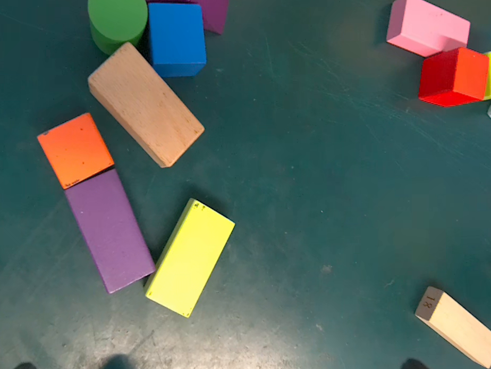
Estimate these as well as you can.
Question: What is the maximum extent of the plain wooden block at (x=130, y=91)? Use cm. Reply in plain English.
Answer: The actual length of the plain wooden block at (x=130, y=91) is close to 6.0 cm.

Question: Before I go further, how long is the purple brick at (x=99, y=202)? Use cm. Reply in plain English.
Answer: The span of the purple brick at (x=99, y=202) along its longest direction is 5.9 cm.

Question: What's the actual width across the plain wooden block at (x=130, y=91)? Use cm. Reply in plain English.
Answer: The plain wooden block at (x=130, y=91) measures 3.1 cm across.

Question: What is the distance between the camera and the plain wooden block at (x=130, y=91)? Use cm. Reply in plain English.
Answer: Measured from the camera, the plain wooden block at (x=130, y=91) is 18.6 cm away.

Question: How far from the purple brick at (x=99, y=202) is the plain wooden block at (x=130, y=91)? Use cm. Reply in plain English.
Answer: The distance of the plain wooden block at (x=130, y=91) from the purple brick at (x=99, y=202) is about 5.9 cm.

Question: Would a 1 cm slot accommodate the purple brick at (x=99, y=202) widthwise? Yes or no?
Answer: no

